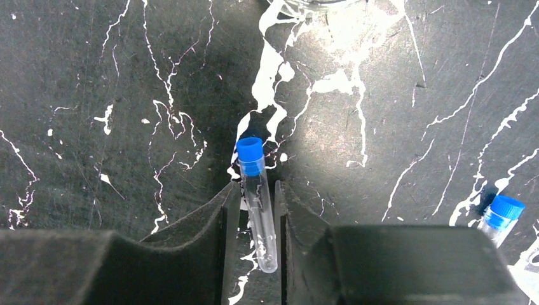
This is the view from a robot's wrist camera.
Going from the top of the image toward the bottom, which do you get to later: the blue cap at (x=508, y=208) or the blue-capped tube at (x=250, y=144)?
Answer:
the blue cap
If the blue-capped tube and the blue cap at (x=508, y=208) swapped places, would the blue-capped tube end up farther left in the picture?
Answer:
no
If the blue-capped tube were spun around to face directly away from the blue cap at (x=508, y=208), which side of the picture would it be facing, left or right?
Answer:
left
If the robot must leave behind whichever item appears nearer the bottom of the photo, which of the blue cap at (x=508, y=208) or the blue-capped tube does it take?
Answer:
the blue-capped tube
